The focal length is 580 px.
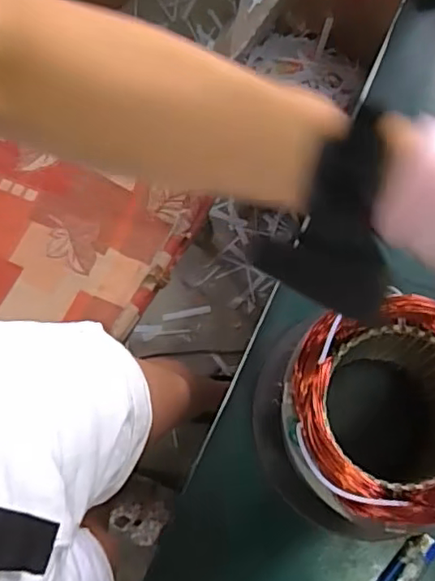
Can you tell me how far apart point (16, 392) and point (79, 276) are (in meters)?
0.316

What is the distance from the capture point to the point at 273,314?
0.550 meters

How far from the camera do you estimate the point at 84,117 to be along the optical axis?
0.264 m

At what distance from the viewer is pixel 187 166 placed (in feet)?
0.918

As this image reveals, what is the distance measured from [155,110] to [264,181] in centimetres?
5.9

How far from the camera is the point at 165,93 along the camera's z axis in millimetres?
258

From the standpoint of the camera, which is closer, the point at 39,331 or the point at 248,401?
the point at 248,401

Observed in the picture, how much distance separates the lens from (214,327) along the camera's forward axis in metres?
1.271

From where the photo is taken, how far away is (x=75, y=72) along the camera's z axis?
25.5 centimetres

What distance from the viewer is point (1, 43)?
0.248 m

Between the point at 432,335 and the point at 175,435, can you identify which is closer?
the point at 432,335

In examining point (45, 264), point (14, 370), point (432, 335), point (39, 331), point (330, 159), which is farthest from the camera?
point (45, 264)

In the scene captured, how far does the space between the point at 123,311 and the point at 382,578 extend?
468 millimetres

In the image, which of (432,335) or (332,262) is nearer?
(332,262)

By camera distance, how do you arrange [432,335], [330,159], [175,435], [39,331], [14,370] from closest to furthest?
1. [330,159]
2. [432,335]
3. [14,370]
4. [39,331]
5. [175,435]

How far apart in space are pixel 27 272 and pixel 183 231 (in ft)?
0.714

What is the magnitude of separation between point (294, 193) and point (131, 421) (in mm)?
405

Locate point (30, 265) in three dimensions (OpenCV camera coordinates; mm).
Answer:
(-247, -36, 800)

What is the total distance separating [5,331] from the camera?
547 millimetres

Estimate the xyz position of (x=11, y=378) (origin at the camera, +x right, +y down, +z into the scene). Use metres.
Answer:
(-0.167, 0.070, 0.502)

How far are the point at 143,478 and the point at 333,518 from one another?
0.719 metres

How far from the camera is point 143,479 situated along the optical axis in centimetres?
115.6

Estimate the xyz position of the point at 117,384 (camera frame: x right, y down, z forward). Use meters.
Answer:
(-0.101, 0.095, 0.619)
